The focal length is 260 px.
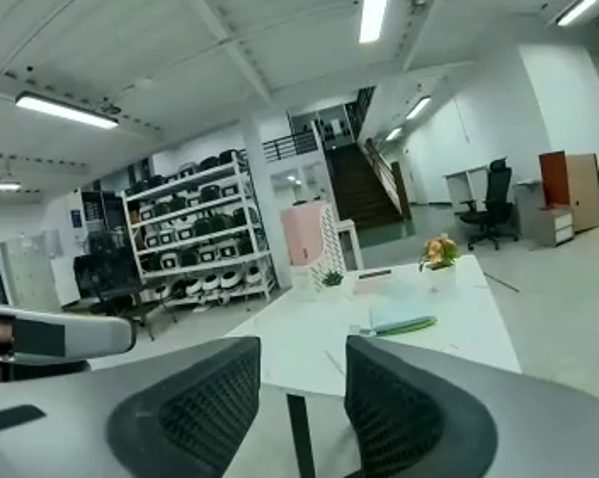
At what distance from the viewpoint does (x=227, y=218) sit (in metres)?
3.39

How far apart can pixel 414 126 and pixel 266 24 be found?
152.88 inches

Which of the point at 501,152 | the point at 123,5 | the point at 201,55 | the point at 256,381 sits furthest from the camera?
the point at 501,152

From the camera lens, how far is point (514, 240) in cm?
269.5

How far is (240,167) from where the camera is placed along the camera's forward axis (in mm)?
3298

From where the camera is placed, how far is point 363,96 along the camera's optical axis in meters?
4.00

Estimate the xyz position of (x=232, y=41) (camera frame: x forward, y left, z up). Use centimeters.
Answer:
(195.9, 64.1, 183.6)

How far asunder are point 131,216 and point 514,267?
4.99m

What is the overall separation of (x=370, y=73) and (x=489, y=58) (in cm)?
177.7

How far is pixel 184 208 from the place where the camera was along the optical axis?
3.52 m

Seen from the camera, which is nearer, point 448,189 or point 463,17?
point 463,17

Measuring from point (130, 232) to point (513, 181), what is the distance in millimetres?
5708

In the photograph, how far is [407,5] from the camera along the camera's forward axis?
1924 mm

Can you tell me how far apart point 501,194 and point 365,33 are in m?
2.58

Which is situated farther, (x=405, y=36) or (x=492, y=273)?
(x=405, y=36)

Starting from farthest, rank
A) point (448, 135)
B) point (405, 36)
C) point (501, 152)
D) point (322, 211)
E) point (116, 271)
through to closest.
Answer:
1. point (448, 135)
2. point (116, 271)
3. point (501, 152)
4. point (405, 36)
5. point (322, 211)

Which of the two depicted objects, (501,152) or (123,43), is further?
(501,152)

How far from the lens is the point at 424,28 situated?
6.865 ft

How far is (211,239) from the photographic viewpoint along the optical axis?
3.54m

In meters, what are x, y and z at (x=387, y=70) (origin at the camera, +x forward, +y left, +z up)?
(3.159, -1.290, 2.432)

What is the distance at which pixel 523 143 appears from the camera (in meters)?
2.58

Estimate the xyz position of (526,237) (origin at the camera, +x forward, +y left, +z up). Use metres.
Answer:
(2.608, -2.841, -0.047)

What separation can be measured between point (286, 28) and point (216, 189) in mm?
2164
